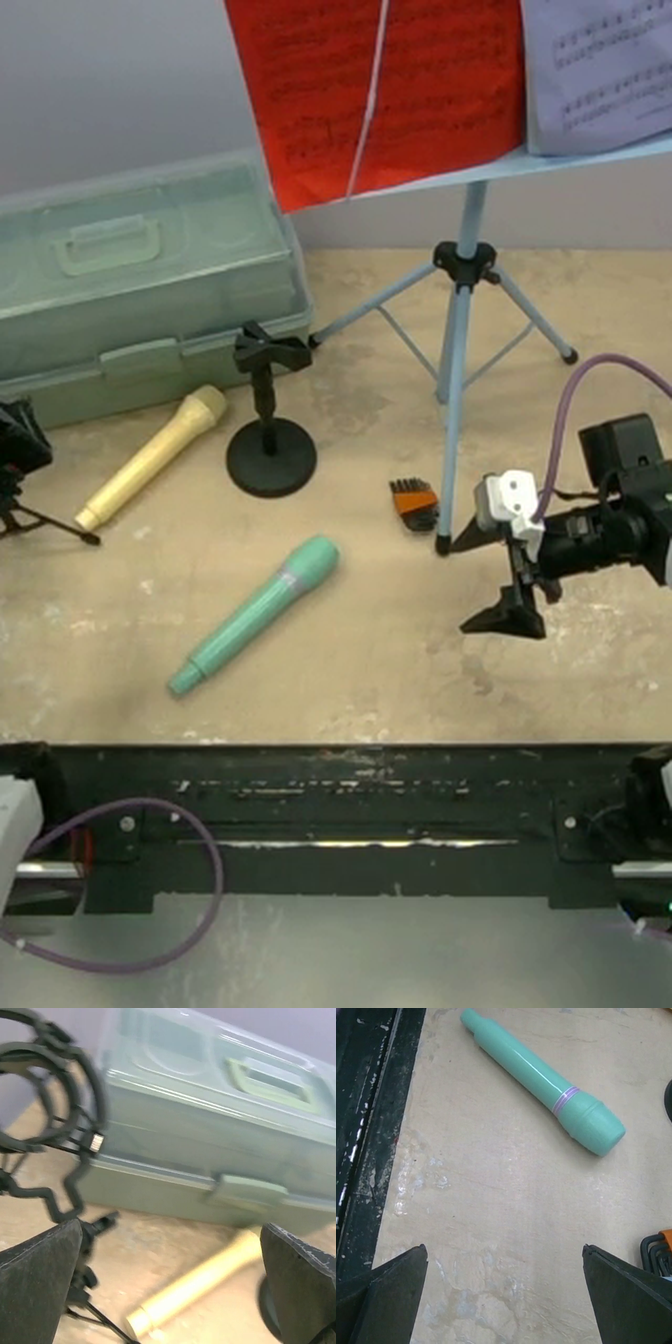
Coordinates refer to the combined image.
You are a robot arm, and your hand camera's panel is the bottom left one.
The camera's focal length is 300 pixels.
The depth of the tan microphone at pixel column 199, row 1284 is 36.8 cm.
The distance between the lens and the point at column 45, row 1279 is 11.3 cm.
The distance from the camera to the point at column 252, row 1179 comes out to 36.7 cm.
